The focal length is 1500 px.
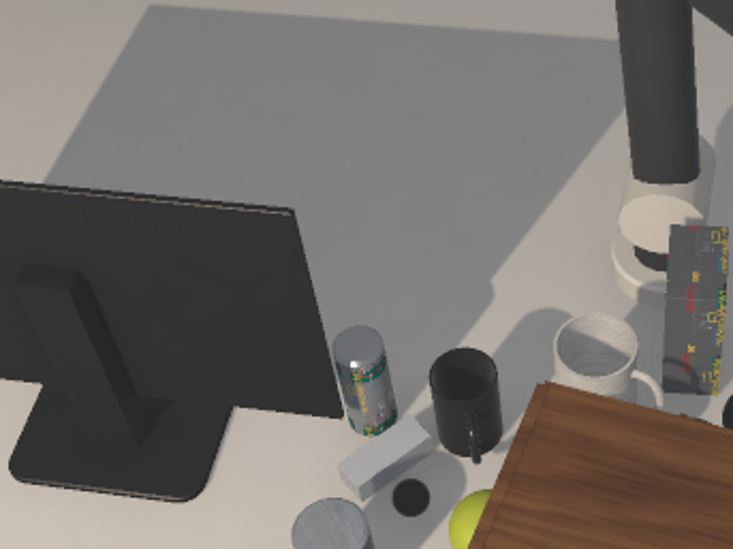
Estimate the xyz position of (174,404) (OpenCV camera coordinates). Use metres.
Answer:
(-0.209, 0.143, 1.665)

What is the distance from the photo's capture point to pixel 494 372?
1.52 metres

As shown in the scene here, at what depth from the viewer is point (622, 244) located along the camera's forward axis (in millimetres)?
1696

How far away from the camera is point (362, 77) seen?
6.496ft

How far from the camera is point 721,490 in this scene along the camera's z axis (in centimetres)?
81.5

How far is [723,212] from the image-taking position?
5.753 feet

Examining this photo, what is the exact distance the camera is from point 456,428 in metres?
1.54

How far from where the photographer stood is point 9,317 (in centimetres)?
153.7

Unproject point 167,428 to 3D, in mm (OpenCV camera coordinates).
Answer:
(-213, 167, 1646)

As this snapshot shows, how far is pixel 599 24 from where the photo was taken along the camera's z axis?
6.534ft
